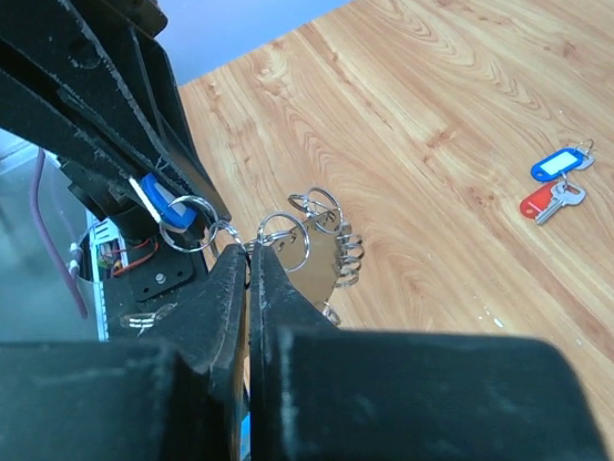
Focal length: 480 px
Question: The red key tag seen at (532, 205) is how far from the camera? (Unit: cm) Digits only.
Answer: 42.5

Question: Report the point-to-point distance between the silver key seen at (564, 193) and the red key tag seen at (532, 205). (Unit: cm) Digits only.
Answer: 2.9

